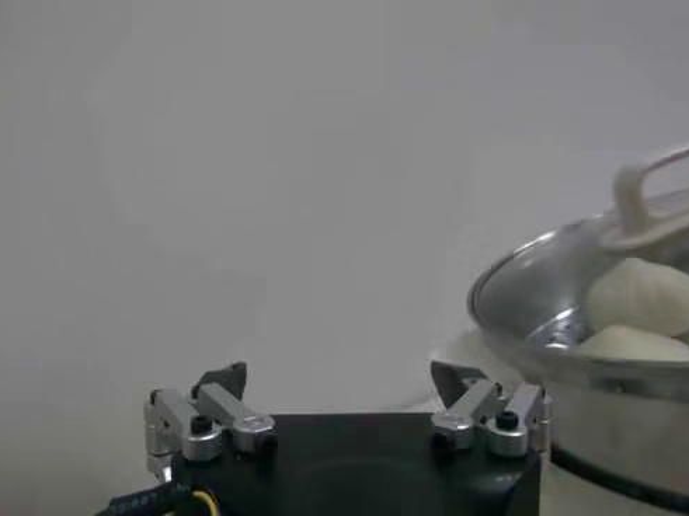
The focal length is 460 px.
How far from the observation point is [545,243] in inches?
16.40

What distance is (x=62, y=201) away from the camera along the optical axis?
57.8 cm

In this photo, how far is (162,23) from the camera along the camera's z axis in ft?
1.880

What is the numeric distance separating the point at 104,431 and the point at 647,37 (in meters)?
0.922

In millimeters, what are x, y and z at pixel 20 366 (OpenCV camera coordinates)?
(-440, 147, 591)

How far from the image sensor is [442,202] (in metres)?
0.649

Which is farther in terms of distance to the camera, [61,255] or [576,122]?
[576,122]

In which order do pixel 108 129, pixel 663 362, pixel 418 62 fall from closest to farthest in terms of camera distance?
pixel 663 362 < pixel 108 129 < pixel 418 62

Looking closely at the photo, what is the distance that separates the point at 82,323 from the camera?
0.597 meters

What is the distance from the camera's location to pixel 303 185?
24.42 inches

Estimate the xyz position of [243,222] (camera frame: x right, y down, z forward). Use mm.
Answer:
(-136, -48, 614)

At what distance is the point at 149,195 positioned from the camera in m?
0.593

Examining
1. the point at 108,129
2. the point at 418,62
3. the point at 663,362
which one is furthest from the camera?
the point at 418,62

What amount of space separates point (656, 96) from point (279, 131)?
1.714ft

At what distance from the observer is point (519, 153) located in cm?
65.6

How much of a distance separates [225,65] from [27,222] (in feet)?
1.082

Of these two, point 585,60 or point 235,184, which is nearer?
point 235,184

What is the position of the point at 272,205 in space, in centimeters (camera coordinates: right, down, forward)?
(-9.7, -7.0, 61.7)

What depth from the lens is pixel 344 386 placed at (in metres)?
0.658

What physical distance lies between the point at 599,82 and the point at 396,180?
1.021ft

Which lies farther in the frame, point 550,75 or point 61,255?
point 550,75

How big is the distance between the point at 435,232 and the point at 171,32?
43.3cm

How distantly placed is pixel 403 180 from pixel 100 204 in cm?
40.4
